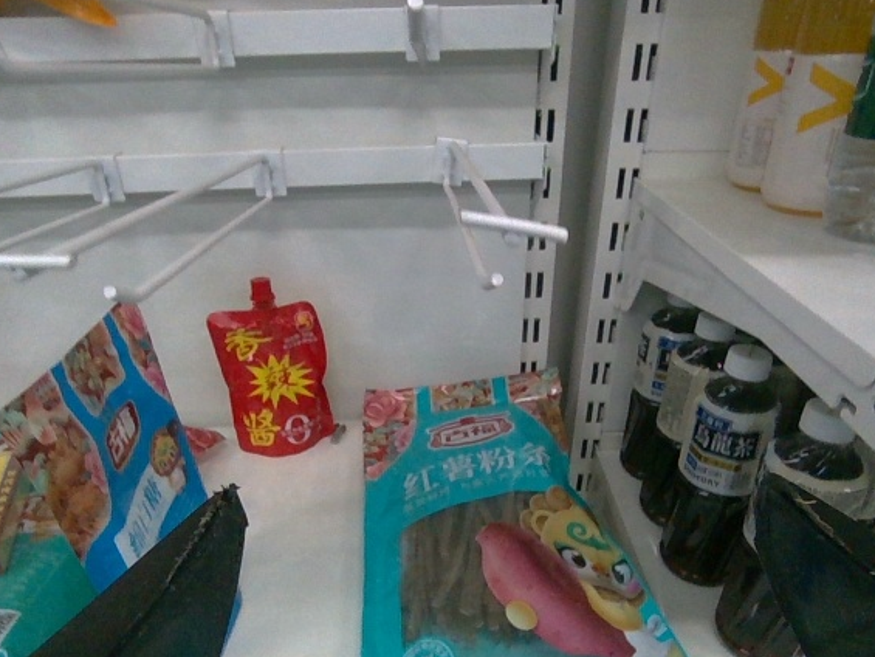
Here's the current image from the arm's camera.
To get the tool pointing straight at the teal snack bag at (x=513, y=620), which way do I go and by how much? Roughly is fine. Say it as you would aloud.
thirty-eight millimetres right, then two hundred fifty-three millimetres down
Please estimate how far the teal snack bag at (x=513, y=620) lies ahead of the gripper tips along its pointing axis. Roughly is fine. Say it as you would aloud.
one hundred seventy-six millimetres
